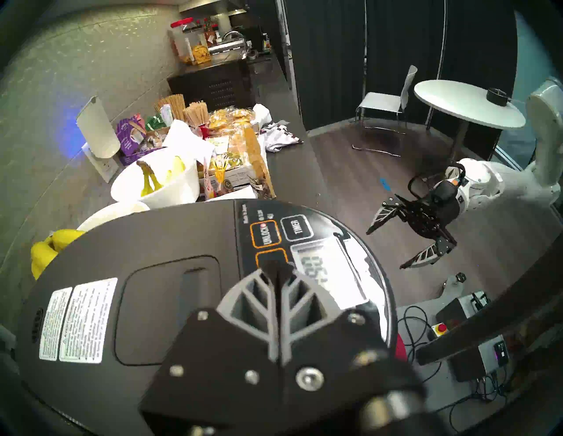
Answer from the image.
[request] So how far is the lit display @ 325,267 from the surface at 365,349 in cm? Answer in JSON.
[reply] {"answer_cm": 5.9}
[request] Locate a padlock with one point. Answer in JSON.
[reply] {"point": null}
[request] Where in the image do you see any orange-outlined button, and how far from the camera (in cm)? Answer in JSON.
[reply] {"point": [267, 234], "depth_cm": 13.9}
